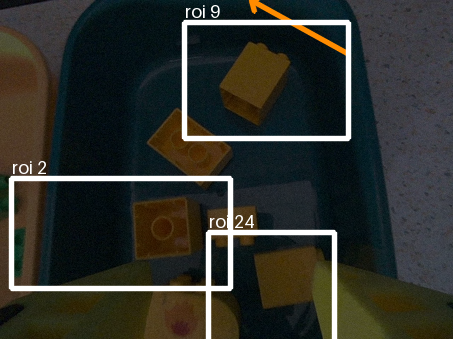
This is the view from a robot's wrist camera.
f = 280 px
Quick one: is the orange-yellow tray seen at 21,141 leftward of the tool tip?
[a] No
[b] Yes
[b] Yes
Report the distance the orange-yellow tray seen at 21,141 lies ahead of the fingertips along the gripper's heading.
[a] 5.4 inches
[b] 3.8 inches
[a] 5.4 inches
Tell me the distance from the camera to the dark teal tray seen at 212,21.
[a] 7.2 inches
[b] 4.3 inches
[a] 7.2 inches
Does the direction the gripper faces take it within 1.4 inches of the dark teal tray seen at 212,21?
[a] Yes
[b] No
[b] No
